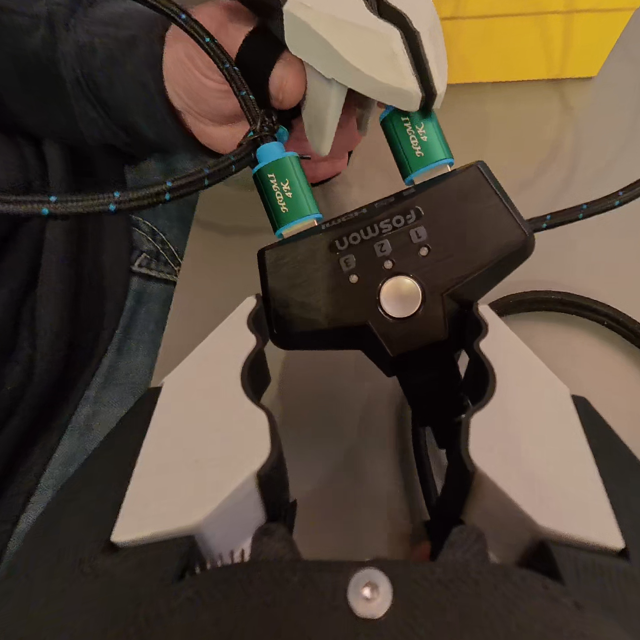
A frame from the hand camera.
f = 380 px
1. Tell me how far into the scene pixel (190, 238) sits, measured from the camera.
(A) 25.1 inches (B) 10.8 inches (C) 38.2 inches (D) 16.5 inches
B
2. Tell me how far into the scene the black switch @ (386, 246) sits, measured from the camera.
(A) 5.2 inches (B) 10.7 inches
A
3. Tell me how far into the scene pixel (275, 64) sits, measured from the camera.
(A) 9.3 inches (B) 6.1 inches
B
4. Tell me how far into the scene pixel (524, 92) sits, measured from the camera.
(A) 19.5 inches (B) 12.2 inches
B
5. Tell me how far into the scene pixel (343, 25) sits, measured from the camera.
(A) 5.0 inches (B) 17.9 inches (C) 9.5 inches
A
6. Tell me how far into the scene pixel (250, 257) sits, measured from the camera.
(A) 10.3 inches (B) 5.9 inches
A
